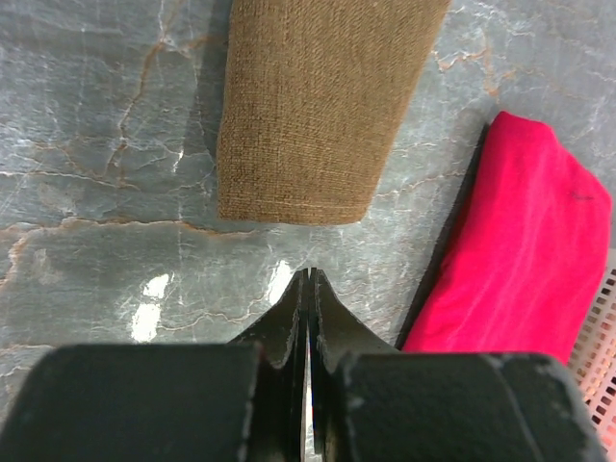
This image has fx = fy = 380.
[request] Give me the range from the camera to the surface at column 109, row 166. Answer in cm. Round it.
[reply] 12
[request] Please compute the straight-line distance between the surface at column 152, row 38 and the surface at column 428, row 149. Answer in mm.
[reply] 146
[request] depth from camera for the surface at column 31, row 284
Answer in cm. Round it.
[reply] 12
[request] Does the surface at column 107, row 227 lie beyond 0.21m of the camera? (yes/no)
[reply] No
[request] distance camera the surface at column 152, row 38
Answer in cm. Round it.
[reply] 12
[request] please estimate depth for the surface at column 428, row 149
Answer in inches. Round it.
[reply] 8
